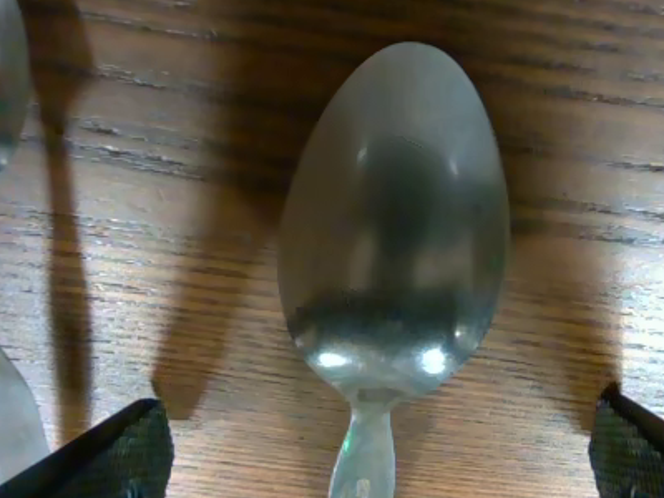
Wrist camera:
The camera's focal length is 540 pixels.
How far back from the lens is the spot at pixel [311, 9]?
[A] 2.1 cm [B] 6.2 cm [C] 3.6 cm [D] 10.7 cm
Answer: B
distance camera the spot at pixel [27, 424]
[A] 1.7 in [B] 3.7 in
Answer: B
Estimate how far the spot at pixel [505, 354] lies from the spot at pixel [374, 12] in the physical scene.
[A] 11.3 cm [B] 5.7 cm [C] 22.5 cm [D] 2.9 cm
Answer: B
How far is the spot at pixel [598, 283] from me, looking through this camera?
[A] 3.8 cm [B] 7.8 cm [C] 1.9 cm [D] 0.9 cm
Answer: B
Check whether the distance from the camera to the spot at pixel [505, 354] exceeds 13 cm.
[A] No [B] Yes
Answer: A
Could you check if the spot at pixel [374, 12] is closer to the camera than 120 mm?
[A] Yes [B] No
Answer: A
